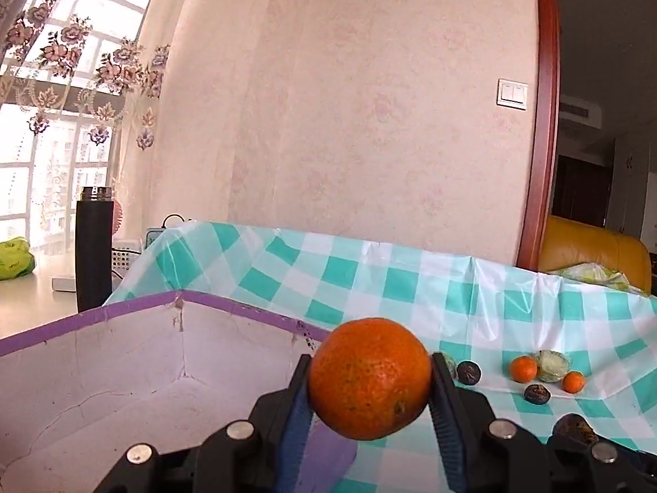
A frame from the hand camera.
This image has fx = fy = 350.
Looking at a see-through print of this image from the printed side, is the black flask to the left or right of the orange tangerine located at (369, 378)?
Answer:
Left.
To stop the orange tangerine located at (369, 378) from being pushed sideways into the black flask, which side of the orange tangerine located at (369, 378) should a stopper go on, left or right, as the camera sees it?
Answer:
Left.
Dragging both straight at the camera, does the black flask reach it after the orange tangerine located at (369, 378)?
Answer:
Yes.
Under the rule 'ignore the black flask unless it is the nearer of it and the orange tangerine located at (369, 378) to the lens', is the black flask ignored?
Answer:
Yes.
In a NumPy image array indexed as img[row, col] with row 0 at the top, is the row index of the orange tangerine located at (369, 378) smaller than that of the black flask?
Answer:
No.
